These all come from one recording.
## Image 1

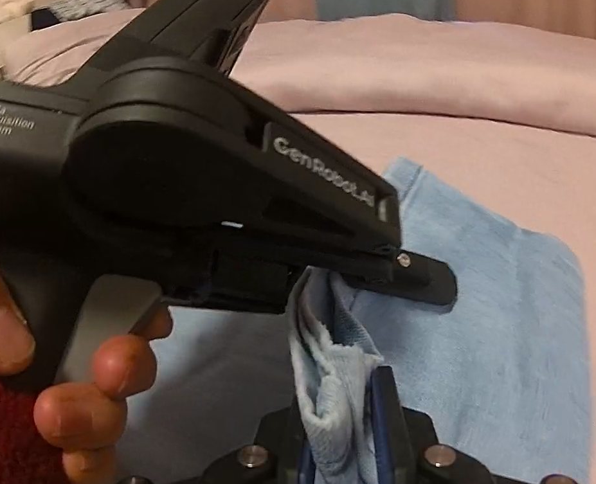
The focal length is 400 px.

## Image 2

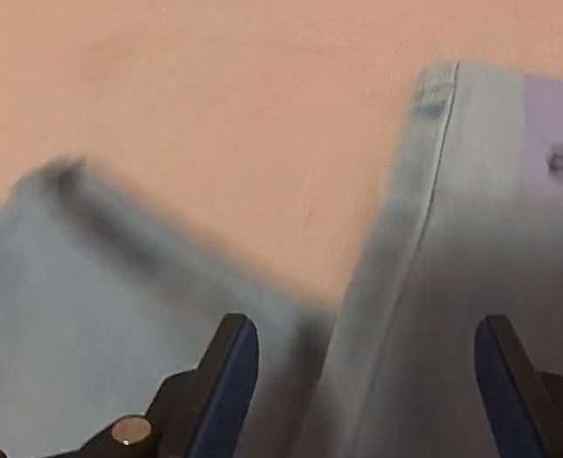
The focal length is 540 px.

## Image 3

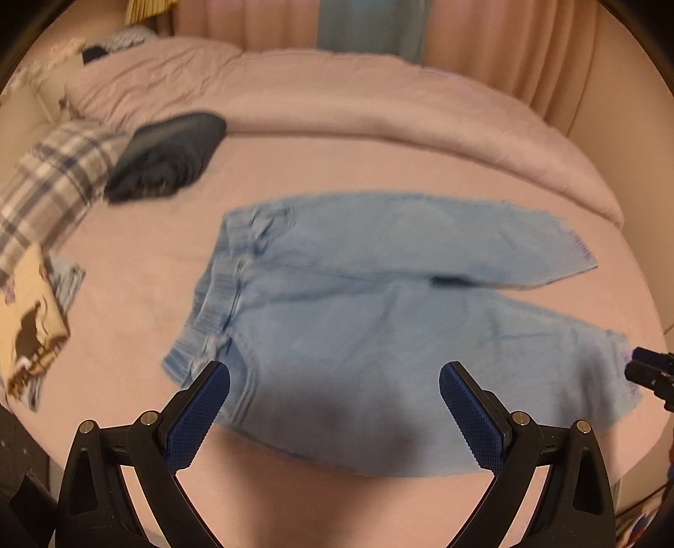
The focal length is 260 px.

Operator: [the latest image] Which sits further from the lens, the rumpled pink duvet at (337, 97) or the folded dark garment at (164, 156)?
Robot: rumpled pink duvet
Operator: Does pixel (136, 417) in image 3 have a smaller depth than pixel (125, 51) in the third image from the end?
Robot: nope
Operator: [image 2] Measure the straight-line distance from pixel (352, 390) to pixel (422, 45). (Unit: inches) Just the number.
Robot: 4.7
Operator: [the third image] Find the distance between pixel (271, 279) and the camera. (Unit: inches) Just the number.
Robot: 9.7
